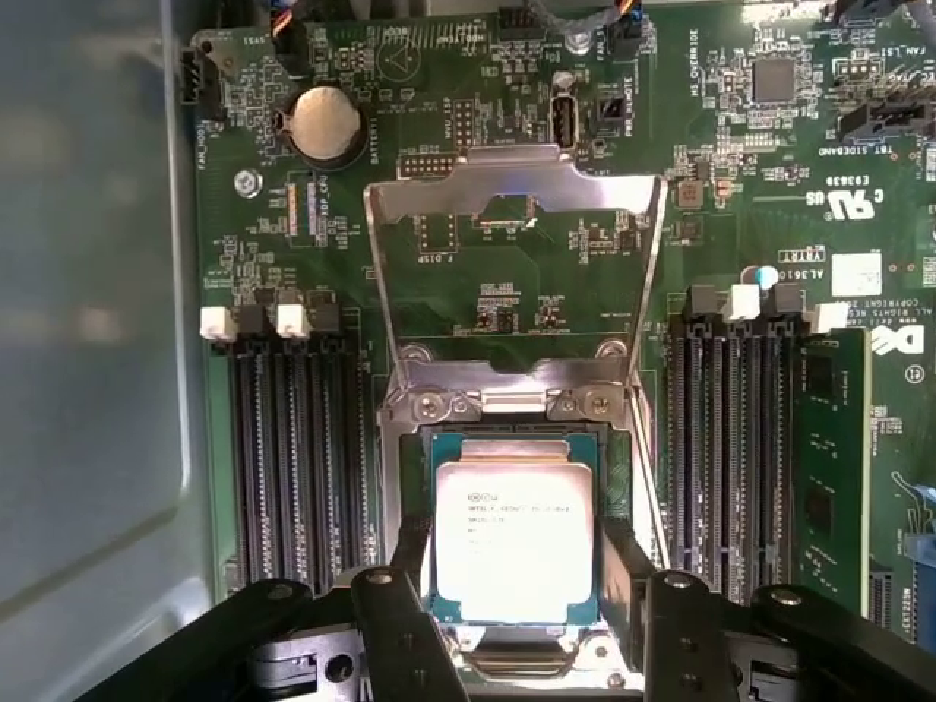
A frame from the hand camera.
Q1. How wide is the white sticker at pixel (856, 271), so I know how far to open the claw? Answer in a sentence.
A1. The width across the white sticker at pixel (856, 271) works out to 1.3 cm.

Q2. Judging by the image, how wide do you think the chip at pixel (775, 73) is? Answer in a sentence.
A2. Width-wise, the chip at pixel (775, 73) comes in at 1.1 cm.

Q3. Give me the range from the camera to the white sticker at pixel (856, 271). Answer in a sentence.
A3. The camera is separated from the white sticker at pixel (856, 271) by 15.6 cm.

